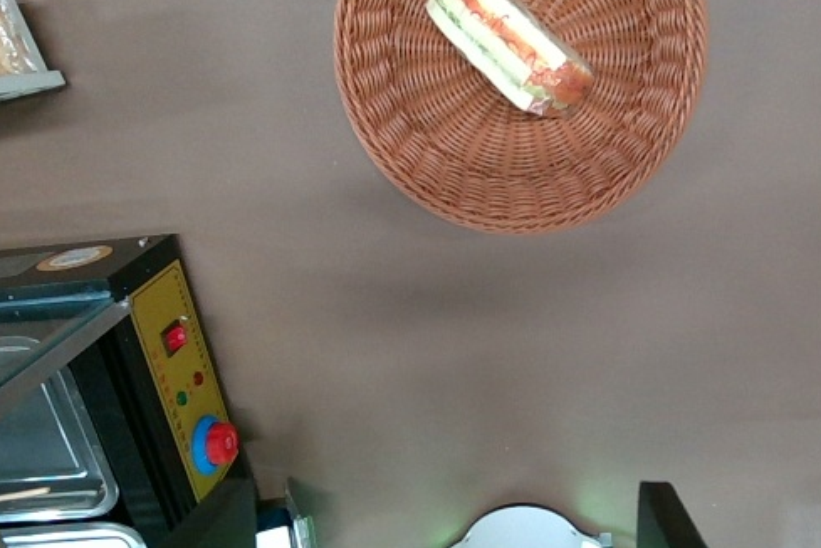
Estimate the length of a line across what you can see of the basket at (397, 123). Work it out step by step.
True size: about 29.4 cm
Opposite edges: (334, 52), (705, 52)
Size in the image = 705 - 334 = 371 px
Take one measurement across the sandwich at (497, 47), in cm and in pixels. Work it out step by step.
True size: about 5.3 cm
Opposite edges: (478, 70), (528, 13)
Size in the image = sqrt((528 - 478)^2 + (70 - 13)^2) = 76 px
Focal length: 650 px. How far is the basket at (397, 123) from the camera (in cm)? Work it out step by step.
Depth = focal length * true size / size in the image = 650 * 29.4 / 371 = 51.5 cm
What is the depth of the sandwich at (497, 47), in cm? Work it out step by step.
Depth = focal length * true size / size in the image = 650 * 5.3 / 76 = 45.3 cm
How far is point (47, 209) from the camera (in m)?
0.634
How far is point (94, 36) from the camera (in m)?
0.570
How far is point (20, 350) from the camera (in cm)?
47.6
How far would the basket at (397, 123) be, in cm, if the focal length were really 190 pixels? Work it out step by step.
Depth = focal length * true size / size in the image = 190 * 29.4 / 371 = 15.1 cm
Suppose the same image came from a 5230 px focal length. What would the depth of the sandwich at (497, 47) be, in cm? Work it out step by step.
Depth = focal length * true size / size in the image = 5230 * 5.3 / 76 = 364.7 cm
